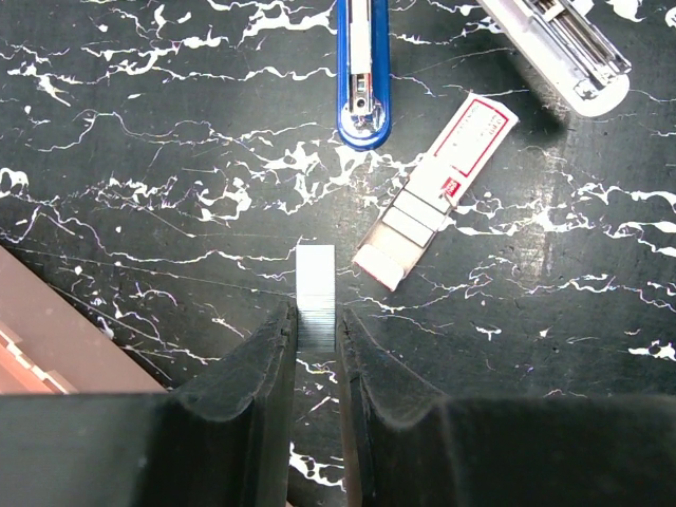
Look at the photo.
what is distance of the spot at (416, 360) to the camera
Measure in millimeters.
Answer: Roughly 316 mm.
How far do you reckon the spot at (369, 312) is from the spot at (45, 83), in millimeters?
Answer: Roughly 311 mm.
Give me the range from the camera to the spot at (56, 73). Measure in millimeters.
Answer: Roughly 352 mm.
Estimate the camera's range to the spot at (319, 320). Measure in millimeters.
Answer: Roughly 144 mm.
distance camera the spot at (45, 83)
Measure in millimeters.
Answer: Roughly 354 mm.
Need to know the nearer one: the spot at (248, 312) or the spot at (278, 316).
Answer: The spot at (278, 316).
